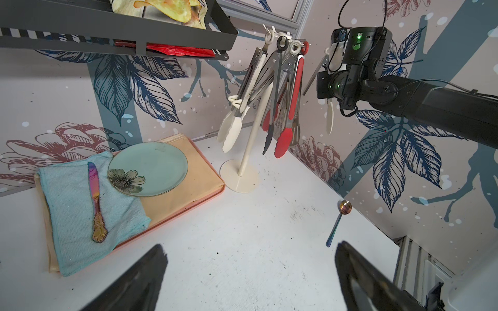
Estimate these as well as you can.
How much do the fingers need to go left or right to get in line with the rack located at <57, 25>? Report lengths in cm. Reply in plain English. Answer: 23.1 cm to the left, roughly.
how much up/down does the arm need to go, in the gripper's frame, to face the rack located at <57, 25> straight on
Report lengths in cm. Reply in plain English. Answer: Just 12.1 cm up.
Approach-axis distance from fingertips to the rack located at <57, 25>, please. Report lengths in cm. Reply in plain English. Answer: I'd say 19.2 cm.
